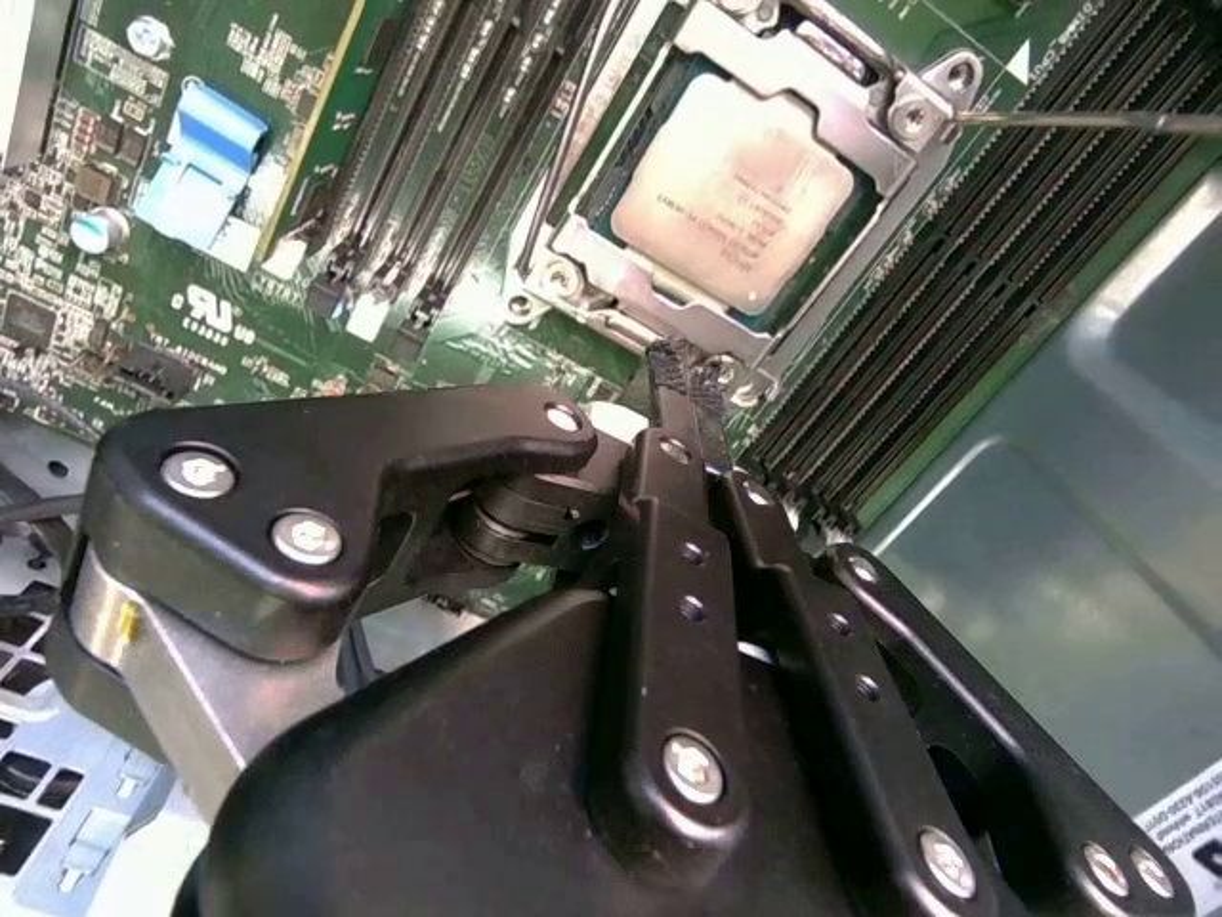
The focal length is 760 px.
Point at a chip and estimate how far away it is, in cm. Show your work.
Location: (736, 191)
Edge pixels: (681, 277), (794, 102)
Size in the image = sqrt((794 - 681)**2 + (277 - 102)**2) = 208 px
Actual size ~ 4.3 cm
Depth = focal length * actual size / size in the image = 760 * 4.3 / 208 = 15.7 cm
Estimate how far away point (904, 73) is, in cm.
15.6
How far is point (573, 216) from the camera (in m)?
0.168
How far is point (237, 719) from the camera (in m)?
0.064
